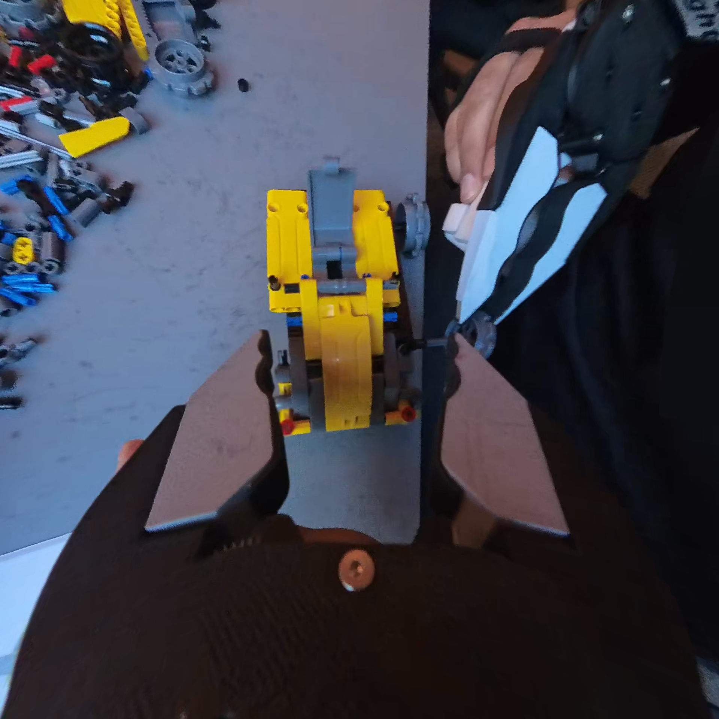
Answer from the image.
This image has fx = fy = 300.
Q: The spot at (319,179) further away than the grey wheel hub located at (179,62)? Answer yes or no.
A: No.
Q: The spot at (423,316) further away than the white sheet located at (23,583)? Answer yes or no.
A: Yes.
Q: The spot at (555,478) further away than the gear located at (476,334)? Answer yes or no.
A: No.
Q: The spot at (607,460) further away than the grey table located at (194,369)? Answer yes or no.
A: Yes.
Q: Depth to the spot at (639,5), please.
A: The spot at (639,5) sits about 13.1 centimeters away.
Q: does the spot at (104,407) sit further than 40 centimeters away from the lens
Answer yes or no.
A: No.
